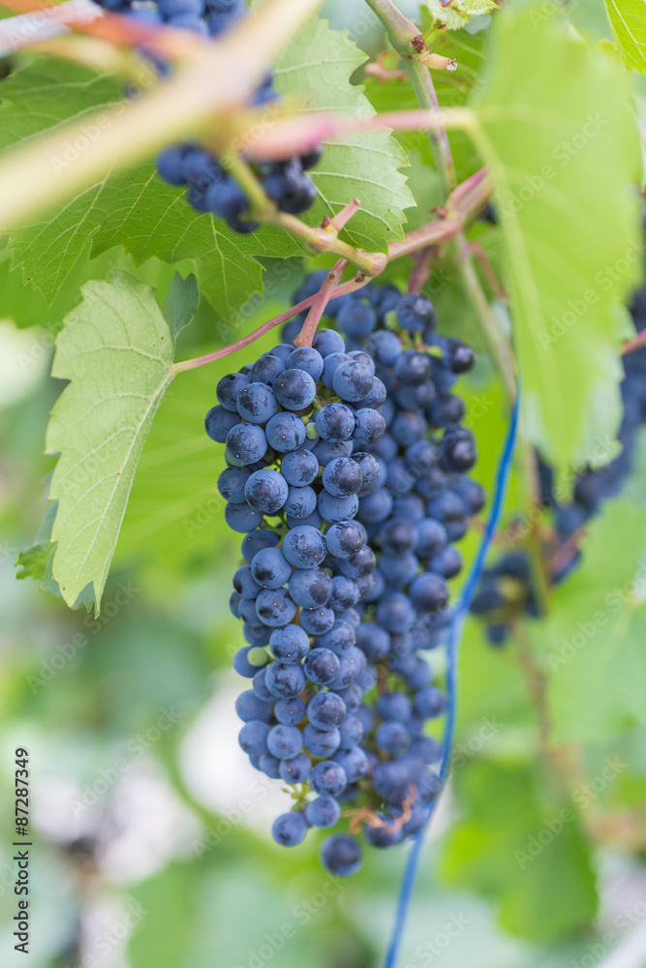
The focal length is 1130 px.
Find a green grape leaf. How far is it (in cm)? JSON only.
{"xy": [102, 423], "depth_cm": 35.4}
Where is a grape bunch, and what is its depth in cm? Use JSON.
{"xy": [346, 559], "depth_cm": 36.6}
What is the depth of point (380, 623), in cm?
41.6
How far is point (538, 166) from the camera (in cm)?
30.1
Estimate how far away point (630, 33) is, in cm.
41.8
